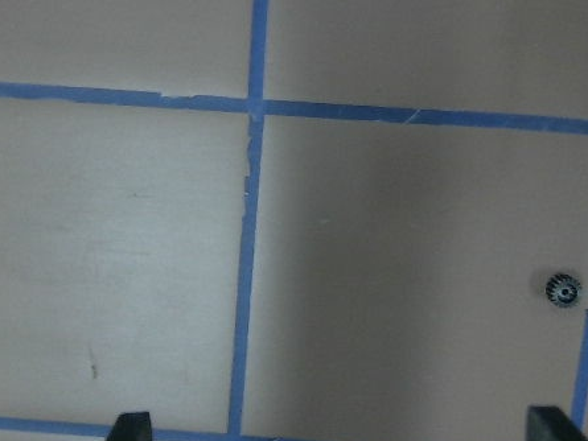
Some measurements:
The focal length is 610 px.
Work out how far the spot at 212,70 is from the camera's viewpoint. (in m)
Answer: roughly 0.398 metres
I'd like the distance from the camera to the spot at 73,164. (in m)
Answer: roughly 0.411 metres
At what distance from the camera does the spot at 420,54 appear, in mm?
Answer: roughly 395 millimetres
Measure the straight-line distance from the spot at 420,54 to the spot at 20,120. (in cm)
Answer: roughly 26.8 centimetres
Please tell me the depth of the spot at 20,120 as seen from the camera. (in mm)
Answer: roughly 406 millimetres
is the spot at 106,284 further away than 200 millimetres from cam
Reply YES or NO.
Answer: YES
